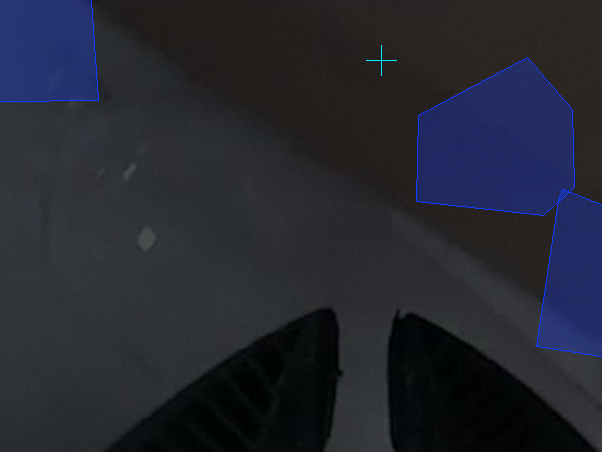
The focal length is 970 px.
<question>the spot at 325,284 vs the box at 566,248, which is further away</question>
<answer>spot at 325,284</answer>
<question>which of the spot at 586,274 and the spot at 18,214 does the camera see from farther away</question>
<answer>spot at 18,214</answer>
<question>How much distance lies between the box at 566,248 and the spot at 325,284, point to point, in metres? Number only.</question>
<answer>0.052</answer>
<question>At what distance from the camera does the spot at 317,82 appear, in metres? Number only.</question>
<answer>0.177</answer>
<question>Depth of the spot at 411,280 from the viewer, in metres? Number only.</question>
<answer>0.200</answer>
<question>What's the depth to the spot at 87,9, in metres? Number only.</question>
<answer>0.217</answer>
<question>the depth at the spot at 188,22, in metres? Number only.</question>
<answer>0.189</answer>
